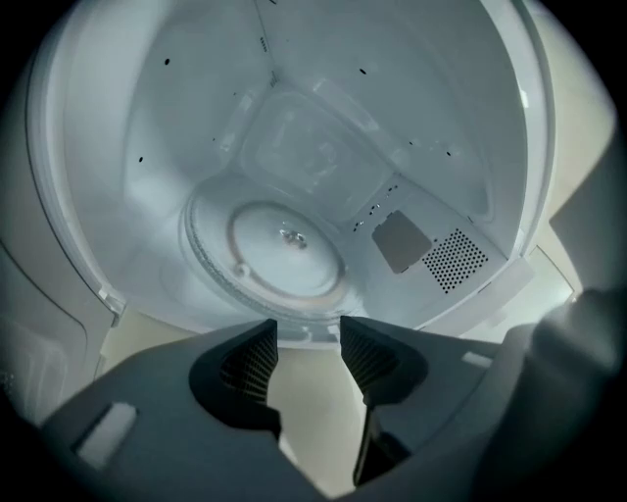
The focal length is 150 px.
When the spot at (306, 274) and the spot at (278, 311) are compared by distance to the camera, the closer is the spot at (278, 311).
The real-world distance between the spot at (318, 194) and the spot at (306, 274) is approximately 18.4 cm.
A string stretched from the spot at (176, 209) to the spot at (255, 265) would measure 9.7 cm.
